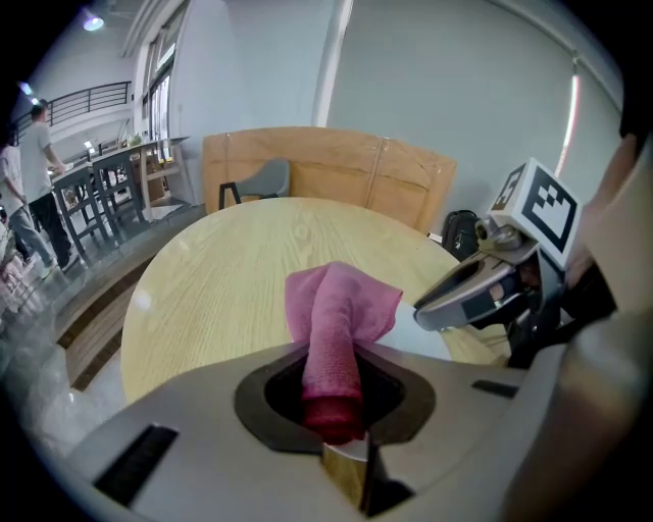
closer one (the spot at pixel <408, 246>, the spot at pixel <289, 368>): The spot at pixel <289, 368>.
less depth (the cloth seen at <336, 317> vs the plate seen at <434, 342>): The cloth.
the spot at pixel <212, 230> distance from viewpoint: 236 millimeters.
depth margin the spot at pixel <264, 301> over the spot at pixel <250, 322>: 22 millimeters.
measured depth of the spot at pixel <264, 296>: 160 millimeters.
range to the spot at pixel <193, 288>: 144 millimeters.
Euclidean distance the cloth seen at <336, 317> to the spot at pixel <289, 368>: 45 millimeters.
